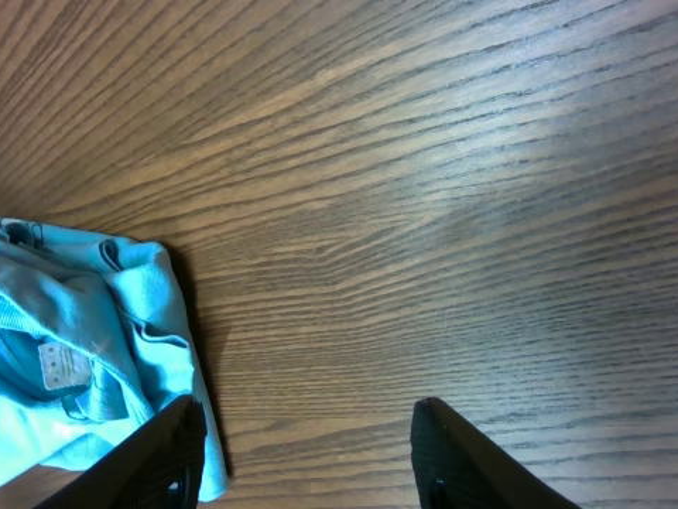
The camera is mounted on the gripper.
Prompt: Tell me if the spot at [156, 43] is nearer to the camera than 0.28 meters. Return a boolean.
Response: true

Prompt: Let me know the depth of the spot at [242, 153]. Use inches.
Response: 8.8 inches, roughly.

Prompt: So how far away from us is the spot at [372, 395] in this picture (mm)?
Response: About 229 millimeters.

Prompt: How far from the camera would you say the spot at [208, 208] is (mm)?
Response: The spot at [208, 208] sits about 240 millimeters away.

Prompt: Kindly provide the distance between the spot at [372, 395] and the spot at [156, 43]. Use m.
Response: I get 0.208 meters.

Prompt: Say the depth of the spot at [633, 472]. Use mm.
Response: I'd say 188 millimeters.

